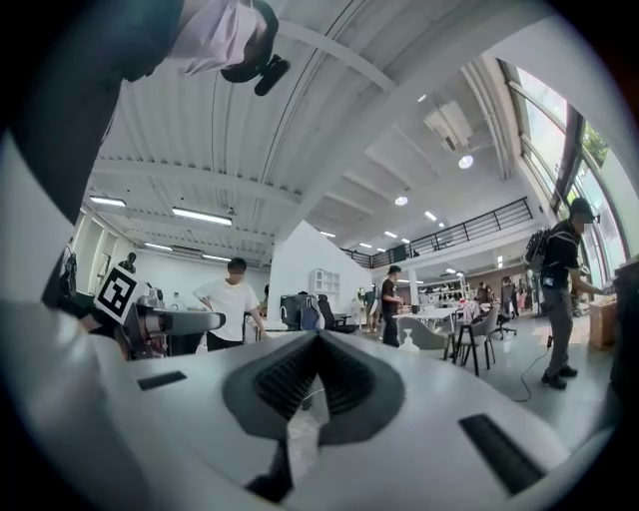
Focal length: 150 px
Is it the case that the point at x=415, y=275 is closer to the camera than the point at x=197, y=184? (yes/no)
no
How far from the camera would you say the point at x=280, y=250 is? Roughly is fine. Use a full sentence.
The point at x=280, y=250 lies at roughly 358 centimeters from the camera.
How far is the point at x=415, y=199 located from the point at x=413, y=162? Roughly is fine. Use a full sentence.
Measured point to point, the point at x=415, y=199 and the point at x=413, y=162 are 196 centimeters apart.
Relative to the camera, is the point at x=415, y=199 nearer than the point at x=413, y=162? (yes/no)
no
